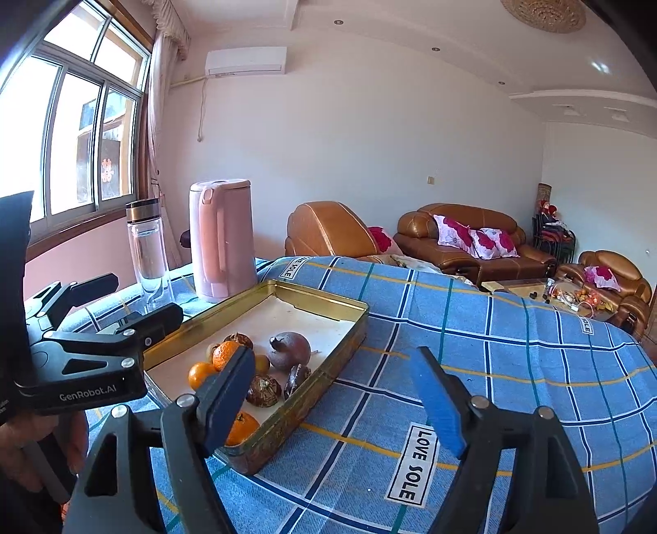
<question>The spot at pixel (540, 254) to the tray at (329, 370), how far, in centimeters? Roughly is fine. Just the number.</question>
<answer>366</answer>
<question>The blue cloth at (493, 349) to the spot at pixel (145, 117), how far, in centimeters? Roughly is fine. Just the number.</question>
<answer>261</answer>
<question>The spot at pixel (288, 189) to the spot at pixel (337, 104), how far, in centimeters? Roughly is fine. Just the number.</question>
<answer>106</answer>
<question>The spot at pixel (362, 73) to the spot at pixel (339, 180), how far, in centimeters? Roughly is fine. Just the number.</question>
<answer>131</answer>
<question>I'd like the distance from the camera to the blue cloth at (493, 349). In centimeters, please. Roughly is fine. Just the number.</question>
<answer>33</answer>
